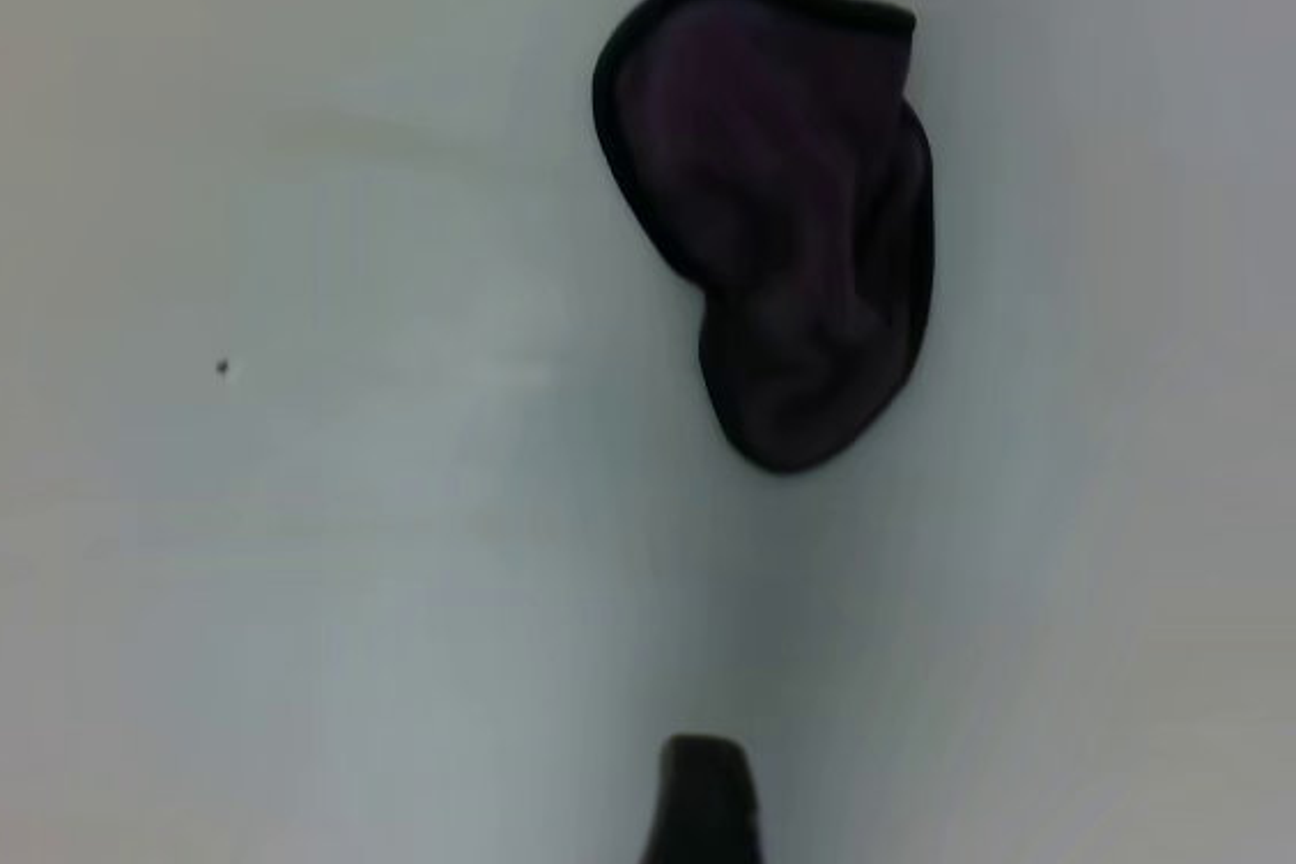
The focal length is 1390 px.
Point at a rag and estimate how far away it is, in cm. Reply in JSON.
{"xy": [777, 235], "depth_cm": 45.5}
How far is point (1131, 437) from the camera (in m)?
0.488
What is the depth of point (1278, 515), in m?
0.493
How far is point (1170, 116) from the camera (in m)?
0.476
